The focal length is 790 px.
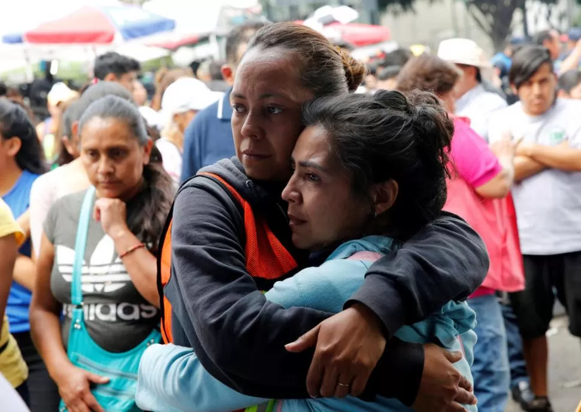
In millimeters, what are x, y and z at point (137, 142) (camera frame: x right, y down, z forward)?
(-599, -251, 3090)

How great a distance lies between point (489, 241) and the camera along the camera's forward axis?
4.21 meters

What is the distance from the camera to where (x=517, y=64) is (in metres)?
5.68

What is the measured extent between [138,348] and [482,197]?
2049 millimetres

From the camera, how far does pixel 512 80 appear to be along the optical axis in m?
5.73

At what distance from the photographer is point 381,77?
8586mm

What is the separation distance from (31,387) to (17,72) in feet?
53.8

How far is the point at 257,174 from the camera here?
1850mm

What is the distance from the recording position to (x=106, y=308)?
9.48 feet

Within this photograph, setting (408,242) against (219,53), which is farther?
(219,53)

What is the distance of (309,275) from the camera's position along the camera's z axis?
1621 millimetres

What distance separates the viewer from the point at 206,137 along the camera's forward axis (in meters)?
4.37

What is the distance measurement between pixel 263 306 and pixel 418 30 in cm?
3550

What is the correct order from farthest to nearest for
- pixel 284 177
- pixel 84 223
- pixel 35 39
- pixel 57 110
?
pixel 35 39 → pixel 57 110 → pixel 84 223 → pixel 284 177

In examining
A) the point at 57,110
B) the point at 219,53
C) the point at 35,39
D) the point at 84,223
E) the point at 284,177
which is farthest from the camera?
the point at 219,53

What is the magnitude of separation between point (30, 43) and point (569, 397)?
10.4m

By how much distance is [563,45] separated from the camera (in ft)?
65.1

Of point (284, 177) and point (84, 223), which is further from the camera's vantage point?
point (84, 223)

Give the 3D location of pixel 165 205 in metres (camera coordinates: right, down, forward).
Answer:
(-0.47, 0.00, 2.99)

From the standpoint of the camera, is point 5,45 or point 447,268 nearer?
point 447,268

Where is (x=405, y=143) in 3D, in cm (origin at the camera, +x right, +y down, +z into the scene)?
(25, -14, 172)

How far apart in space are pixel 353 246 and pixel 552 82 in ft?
13.9

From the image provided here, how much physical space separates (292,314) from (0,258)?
6.13 feet
